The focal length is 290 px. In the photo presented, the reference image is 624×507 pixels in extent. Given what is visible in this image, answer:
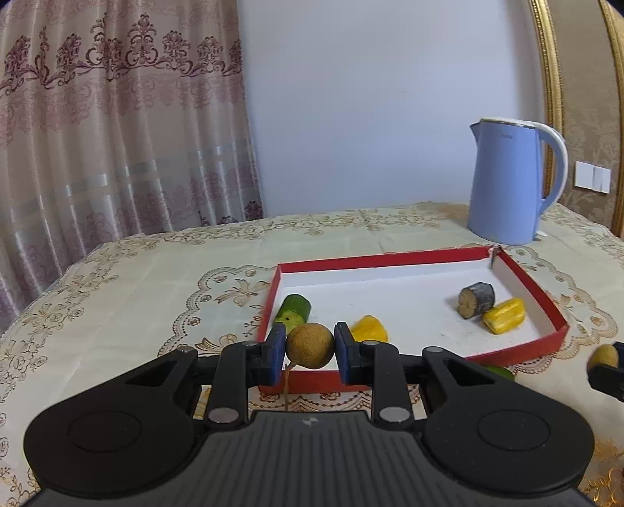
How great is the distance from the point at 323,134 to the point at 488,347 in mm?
1097

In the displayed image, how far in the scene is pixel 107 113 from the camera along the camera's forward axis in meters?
0.669

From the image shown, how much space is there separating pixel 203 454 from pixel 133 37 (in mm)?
1121

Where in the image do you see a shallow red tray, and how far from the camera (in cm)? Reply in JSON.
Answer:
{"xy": [523, 281], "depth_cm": 29.5}

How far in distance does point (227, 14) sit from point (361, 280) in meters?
1.381

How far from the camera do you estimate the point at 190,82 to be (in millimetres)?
949

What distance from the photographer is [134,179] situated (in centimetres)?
83.6

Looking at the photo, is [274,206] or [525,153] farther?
[274,206]

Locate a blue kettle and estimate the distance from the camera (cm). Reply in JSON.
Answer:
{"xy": [507, 183], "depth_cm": 42.0}

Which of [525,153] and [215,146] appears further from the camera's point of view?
[215,146]

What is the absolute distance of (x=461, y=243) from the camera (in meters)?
0.464

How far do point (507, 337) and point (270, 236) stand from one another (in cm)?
43.6

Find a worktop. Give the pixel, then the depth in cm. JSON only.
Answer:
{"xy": [137, 281], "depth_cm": 44.2}

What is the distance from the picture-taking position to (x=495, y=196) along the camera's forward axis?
0.444 m

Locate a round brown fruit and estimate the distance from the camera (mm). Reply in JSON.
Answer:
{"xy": [310, 345], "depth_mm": 125}

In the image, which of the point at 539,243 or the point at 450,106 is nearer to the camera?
the point at 539,243

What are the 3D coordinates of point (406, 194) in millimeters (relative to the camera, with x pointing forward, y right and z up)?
(1143, 399, 268)

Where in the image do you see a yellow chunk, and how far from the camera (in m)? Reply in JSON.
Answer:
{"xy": [371, 330], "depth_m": 0.261}

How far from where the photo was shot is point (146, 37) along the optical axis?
2.131 ft

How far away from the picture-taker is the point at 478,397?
0.061m

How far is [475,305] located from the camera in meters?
0.276

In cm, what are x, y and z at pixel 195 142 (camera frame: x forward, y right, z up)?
(105.4, -46.5, 47.1)
